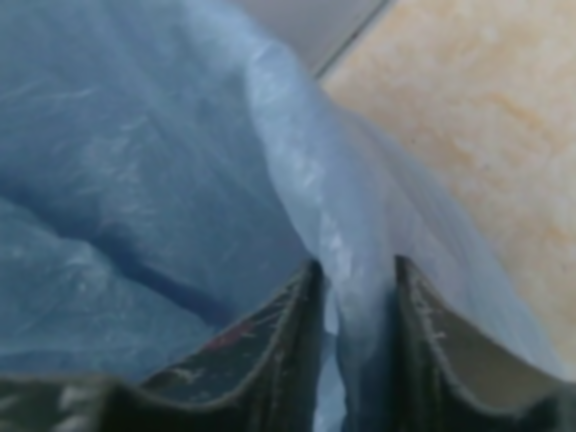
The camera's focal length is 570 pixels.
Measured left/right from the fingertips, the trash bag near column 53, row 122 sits 12 cm left.
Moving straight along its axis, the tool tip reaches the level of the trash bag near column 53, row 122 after 8 cm.
